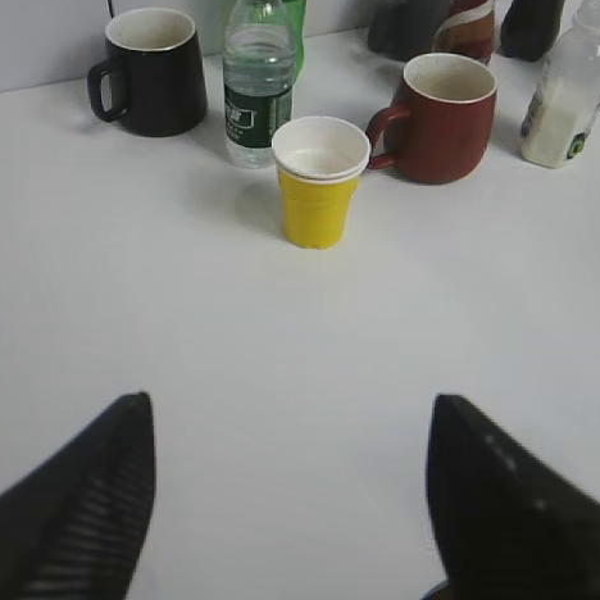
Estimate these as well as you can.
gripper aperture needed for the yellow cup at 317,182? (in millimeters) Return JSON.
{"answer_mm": 58}
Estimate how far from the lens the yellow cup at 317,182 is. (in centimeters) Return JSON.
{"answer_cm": 43.4}
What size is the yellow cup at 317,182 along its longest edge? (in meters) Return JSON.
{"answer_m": 0.098}
